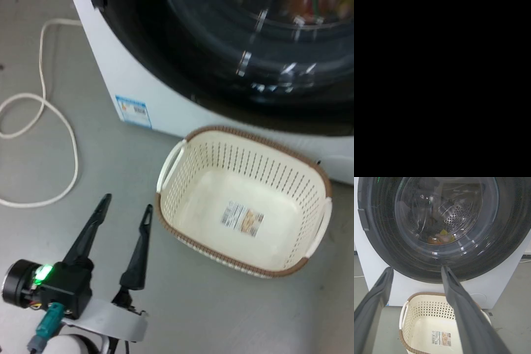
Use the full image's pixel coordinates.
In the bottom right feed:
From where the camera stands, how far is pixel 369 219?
0.310 m

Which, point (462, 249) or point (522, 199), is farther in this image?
point (462, 249)

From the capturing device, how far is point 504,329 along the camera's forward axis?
617 millimetres

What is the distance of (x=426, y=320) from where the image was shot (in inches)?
22.73

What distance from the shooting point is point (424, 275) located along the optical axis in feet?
1.430

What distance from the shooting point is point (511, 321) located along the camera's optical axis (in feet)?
2.166

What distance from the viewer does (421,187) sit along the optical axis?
1.096 feet

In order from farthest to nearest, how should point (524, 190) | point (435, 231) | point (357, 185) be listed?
point (435, 231) > point (524, 190) > point (357, 185)

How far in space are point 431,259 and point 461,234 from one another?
13.8 cm

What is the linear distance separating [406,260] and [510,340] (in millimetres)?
570

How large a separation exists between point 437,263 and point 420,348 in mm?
351

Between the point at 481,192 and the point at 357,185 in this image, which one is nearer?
the point at 357,185

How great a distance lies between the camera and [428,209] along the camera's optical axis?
379 mm

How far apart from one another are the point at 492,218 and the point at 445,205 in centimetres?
15.2

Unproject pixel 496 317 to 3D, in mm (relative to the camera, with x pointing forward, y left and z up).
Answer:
(664, -270, -265)

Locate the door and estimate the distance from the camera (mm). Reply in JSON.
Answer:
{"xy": [380, 238], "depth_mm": 345}

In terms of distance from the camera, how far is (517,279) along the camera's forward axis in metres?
0.940

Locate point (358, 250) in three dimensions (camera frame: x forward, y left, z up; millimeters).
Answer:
(382, 300, 55)
